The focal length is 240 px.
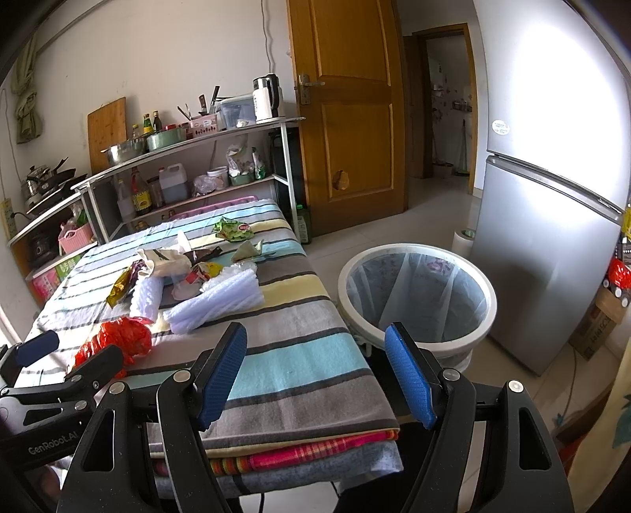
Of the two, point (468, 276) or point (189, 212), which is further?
point (189, 212)

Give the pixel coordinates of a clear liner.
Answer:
(418, 292)

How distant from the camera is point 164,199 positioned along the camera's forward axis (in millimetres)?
1175

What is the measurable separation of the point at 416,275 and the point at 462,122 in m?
3.694

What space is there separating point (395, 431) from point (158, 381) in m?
0.207

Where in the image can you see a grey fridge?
[552, 257]

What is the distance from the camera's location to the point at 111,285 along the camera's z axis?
0.320m

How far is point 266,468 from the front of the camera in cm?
11.5

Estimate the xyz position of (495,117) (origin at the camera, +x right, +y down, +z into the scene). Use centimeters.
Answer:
(52.0, -42.2, 44.7)

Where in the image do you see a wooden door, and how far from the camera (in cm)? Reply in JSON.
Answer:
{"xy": [347, 118], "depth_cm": 120.8}

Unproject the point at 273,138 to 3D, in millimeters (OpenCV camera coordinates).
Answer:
(-252, -792, 1359)

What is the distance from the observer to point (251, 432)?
0.454 feet

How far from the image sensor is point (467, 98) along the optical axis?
2.367 metres

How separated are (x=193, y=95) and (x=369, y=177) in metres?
1.235

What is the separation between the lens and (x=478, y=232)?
2.175 ft

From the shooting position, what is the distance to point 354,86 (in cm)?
111.5

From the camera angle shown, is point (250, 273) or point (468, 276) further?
point (468, 276)

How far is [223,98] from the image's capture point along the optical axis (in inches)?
39.68

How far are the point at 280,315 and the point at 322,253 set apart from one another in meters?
1.098

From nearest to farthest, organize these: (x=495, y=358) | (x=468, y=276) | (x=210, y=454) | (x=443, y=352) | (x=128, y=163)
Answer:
(x=210, y=454) < (x=443, y=352) < (x=468, y=276) < (x=495, y=358) < (x=128, y=163)
